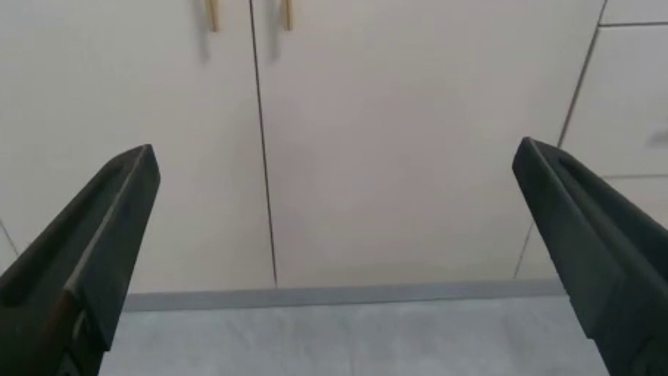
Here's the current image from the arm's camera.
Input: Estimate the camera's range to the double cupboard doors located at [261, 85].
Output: Approx. 58.9 cm
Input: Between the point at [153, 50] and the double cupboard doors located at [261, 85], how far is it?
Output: Approx. 13.2 cm
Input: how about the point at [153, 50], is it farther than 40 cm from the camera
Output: Yes
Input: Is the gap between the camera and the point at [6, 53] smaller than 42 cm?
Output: No
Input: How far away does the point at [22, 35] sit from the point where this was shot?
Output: Approx. 52.5 cm
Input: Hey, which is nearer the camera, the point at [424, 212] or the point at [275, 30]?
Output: The point at [275, 30]
